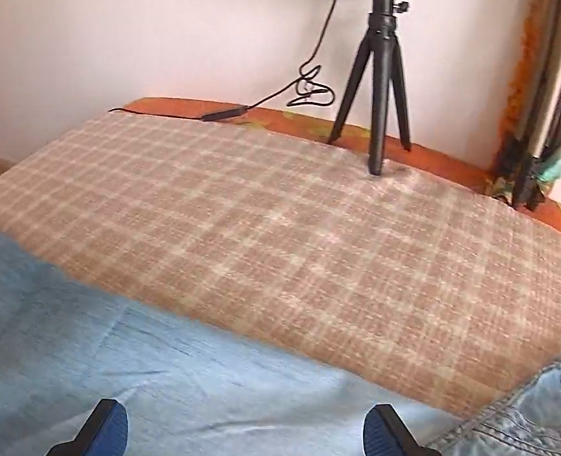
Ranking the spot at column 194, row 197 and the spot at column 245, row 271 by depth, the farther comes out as the spot at column 194, row 197.
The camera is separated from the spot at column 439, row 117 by 484 millimetres.
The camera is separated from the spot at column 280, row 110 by 612 millimetres.
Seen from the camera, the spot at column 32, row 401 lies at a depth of 204 millimetres.
